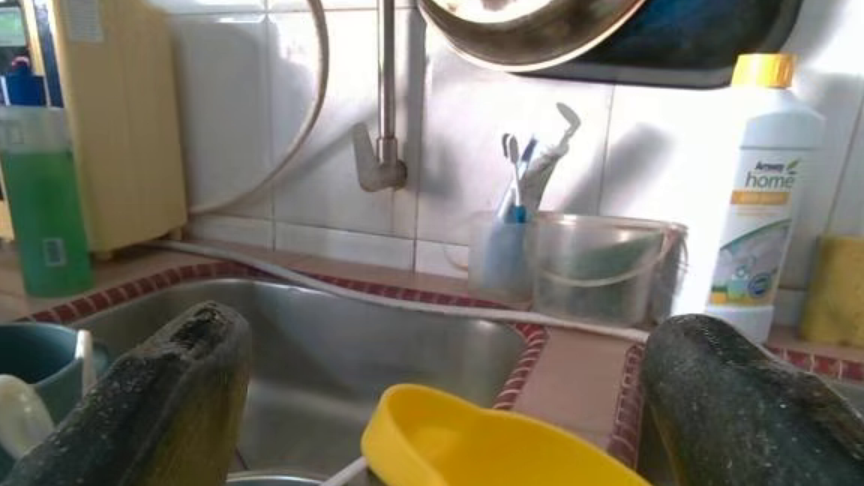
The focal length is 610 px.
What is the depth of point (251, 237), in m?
0.762
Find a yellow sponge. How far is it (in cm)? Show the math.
Position in the image: (840, 303)
Opposite edges: (837, 237), (837, 342)
Apparent size = 342 - 237 = 105 px
Actual size ≈ 8.8 cm
Distance from the camera = focal length * actual size / apparent size = 610 * 8.8 / 105 = 51.1 cm
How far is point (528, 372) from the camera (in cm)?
44.3
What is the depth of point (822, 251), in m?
0.493
